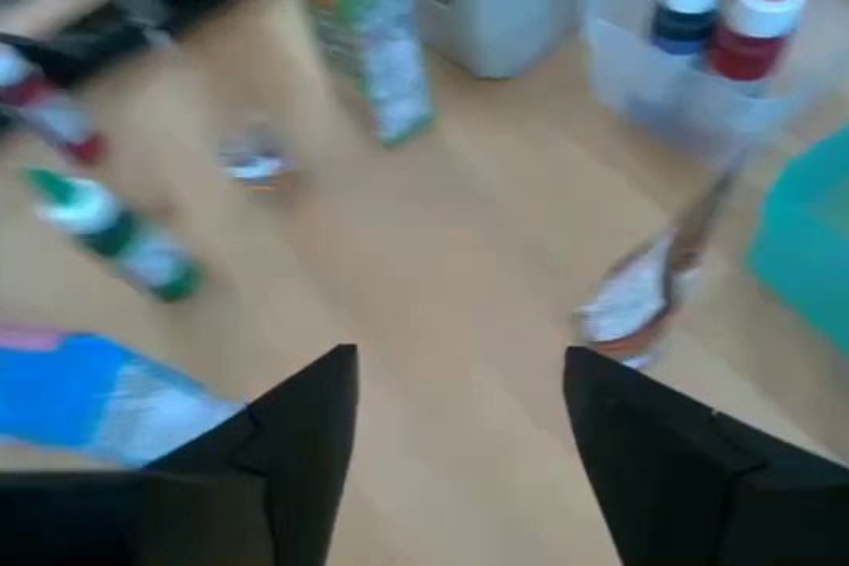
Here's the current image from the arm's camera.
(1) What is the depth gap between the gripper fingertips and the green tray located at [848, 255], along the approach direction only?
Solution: 0.103 meters
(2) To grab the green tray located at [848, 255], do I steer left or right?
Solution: Right
